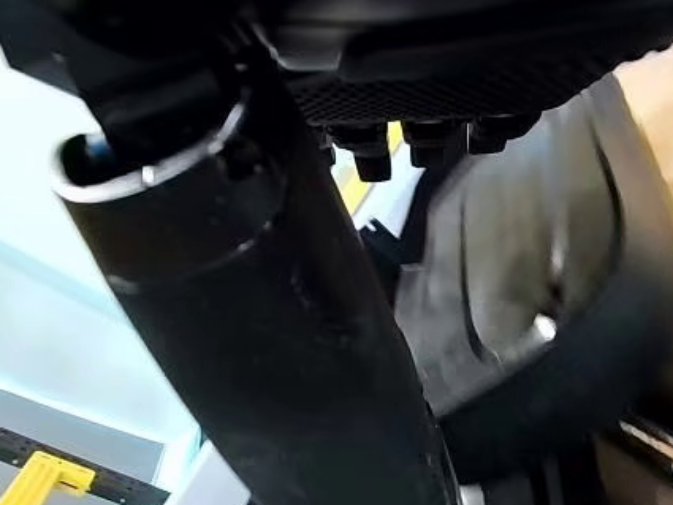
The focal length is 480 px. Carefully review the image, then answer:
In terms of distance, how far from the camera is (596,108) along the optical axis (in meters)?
0.15

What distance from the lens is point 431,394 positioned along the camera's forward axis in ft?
0.39

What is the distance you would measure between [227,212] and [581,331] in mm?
83

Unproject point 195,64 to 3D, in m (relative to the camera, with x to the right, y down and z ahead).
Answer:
(-0.014, -0.019, 0.051)

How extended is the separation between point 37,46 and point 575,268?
11.0cm

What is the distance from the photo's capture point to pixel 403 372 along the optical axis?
7.2 cm

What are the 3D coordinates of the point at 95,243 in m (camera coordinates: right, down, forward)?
(-0.026, -0.001, 0.055)

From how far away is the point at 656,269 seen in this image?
0.11 metres

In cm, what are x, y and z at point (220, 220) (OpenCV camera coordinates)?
(-1.2, -0.3, 5.3)

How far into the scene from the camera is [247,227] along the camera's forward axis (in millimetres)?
54

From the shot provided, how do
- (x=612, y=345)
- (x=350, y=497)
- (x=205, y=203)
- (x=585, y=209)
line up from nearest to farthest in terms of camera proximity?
1. (x=205, y=203)
2. (x=350, y=497)
3. (x=612, y=345)
4. (x=585, y=209)

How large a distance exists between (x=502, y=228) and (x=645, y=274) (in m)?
0.06

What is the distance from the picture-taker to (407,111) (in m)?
0.07

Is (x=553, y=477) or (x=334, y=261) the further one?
(x=553, y=477)

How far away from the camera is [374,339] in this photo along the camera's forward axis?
6.6 centimetres

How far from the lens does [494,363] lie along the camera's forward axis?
0.11 metres

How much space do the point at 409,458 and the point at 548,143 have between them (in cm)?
12.3

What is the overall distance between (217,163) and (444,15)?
0.089 ft

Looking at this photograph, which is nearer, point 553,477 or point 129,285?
point 129,285

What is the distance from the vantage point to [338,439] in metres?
0.07

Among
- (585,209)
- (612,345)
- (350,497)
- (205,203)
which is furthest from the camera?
(585,209)

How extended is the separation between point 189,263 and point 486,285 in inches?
4.24

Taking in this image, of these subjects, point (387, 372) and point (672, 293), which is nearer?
point (387, 372)
